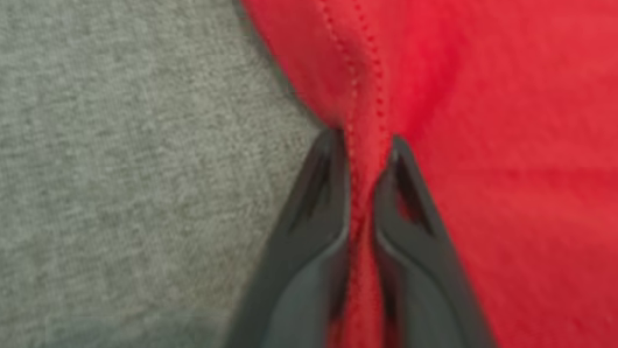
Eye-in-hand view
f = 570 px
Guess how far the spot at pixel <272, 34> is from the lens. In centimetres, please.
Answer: 10.1 centimetres
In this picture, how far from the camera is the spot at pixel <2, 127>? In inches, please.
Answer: 3.4 inches
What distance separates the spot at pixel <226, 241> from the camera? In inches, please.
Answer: 3.5 inches
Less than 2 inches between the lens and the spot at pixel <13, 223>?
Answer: no
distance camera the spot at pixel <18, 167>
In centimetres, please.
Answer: 8.6 centimetres
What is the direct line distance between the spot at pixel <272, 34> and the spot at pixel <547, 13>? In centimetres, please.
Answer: 6.0 centimetres
